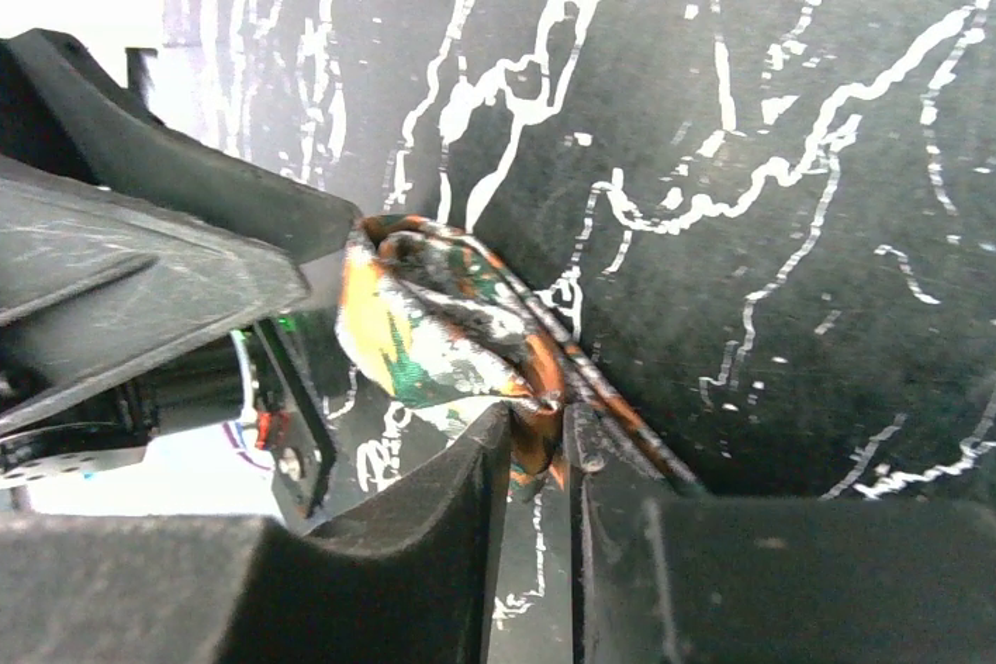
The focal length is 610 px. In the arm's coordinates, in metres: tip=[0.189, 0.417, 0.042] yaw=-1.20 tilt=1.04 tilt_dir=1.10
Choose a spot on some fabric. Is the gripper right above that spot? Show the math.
Fabric: pixel (450, 334)
Going straight down, the gripper lands at: (534, 415)
Gap right in the picture ≈ -0.016 m
Gap up in the picture ≈ 0.019 m
Picture right, in the arm's axes = (cos(yaw), sin(yaw)) = (cos(-1.20), sin(-1.20)) = (0.362, -0.932)
Picture up, in the arm's axes = (-sin(yaw), cos(yaw)) = (0.932, 0.362)
Move = gap right × picture right + gap up × picture up = -0.016 × (0.362, -0.932) + 0.019 × (0.932, 0.362) = (0.012, 0.022) m
Goal = tip + move = (0.189, 0.417) + (0.012, 0.022) = (0.201, 0.439) m
Length of the move = √(0.012² + 0.022²) = 0.025 m
Lined up (within 0.02 m)? 0.025 ≥ 0.02, so no
